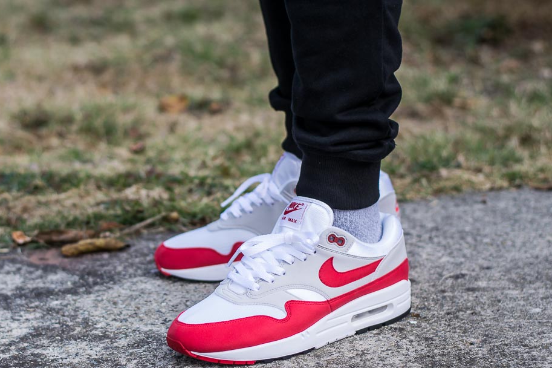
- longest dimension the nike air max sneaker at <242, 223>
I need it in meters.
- 0.318 meters
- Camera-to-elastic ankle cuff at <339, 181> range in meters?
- 1.122 meters
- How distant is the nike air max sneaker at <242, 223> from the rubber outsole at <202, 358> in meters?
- 0.276 meters
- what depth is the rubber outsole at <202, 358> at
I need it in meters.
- 1.073 meters
